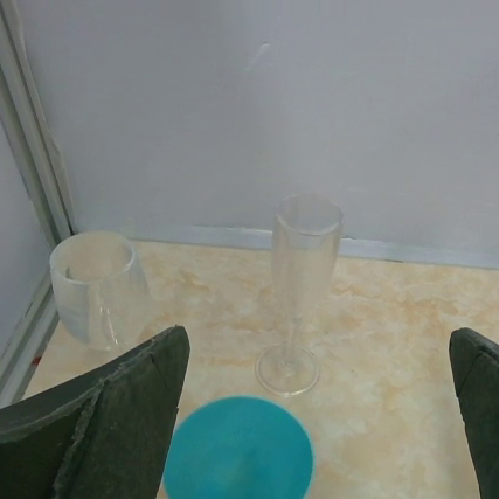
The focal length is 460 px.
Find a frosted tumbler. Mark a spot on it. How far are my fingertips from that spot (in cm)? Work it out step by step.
Where the fingertips would meet: pixel (319, 340), depth ≈ 14.9 cm
Frosted tumbler: pixel (102, 295), depth ≈ 32.6 cm
Ahead = object depth − fingertip depth = 32.6 − 14.9 = 17.7 cm
Right of the fingertips ≈ -15.5 cm
Down from the fingertips ≈ -0.9 cm
Total distance = √(ahead² + right² + down²) = √(17.7² + (-15.5)² + (-0.9)²) = 23.5 cm
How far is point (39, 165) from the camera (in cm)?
52.9
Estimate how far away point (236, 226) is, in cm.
64.0
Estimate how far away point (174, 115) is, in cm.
52.8
